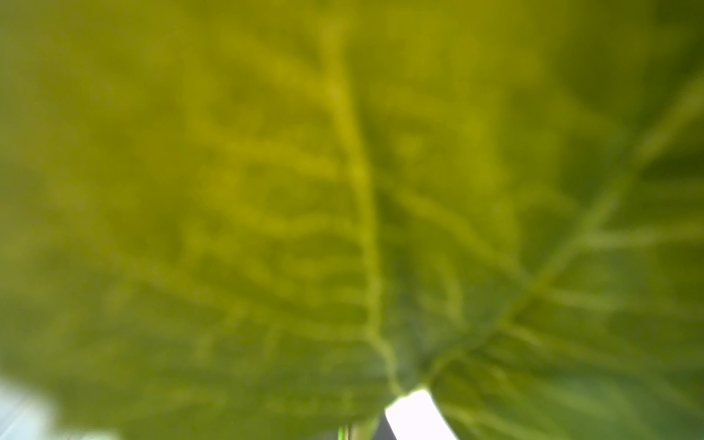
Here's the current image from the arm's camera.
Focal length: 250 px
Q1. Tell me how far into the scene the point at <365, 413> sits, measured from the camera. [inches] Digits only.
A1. 2.4

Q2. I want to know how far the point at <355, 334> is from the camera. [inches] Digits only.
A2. 2.6

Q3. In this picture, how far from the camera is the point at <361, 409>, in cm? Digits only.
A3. 6.2

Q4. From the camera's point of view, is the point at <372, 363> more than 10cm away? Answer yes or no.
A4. No

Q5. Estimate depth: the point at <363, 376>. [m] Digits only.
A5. 0.071

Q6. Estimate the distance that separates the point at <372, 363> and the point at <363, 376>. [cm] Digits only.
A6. 0.5

